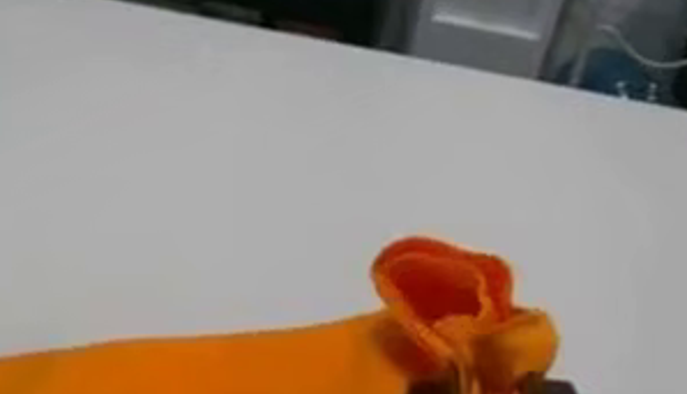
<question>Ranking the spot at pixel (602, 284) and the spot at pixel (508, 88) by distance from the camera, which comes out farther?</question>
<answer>the spot at pixel (508, 88)</answer>
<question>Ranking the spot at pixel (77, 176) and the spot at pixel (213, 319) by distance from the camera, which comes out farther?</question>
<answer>the spot at pixel (77, 176)</answer>
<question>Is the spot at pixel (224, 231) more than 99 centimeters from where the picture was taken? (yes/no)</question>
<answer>no</answer>
